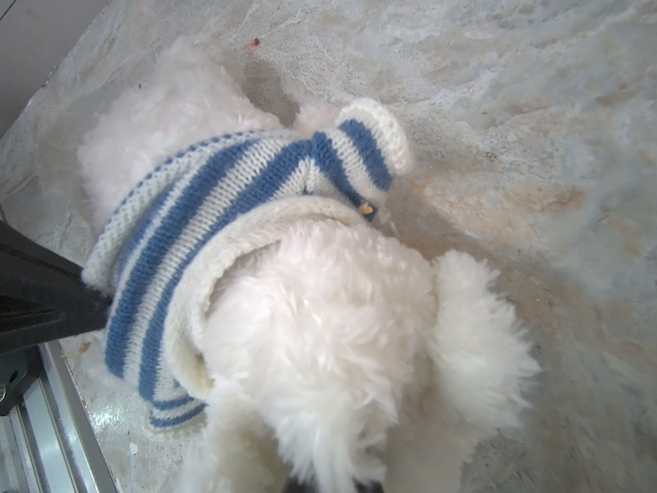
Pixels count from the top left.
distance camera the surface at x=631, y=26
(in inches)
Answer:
Around 6.6 inches.
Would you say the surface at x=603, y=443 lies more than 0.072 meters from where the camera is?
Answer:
yep
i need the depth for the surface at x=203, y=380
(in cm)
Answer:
Looks like 9.8 centimeters.
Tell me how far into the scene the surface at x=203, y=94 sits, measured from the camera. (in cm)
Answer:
Maybe 12.9 centimeters.
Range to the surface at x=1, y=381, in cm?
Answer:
That's 23.0 centimeters.
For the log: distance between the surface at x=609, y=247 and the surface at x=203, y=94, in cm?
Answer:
Estimated: 20.6 centimeters.
